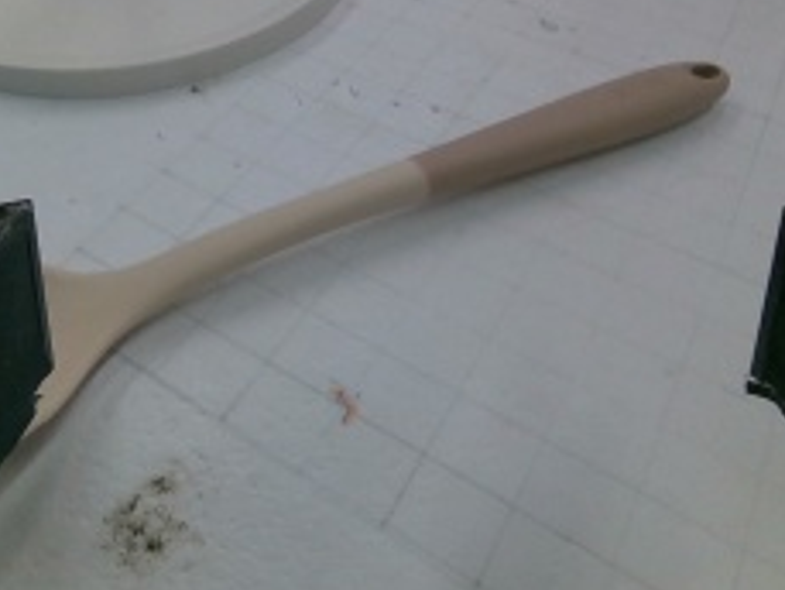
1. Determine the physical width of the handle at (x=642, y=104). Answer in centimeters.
It's about 2.2 cm across.
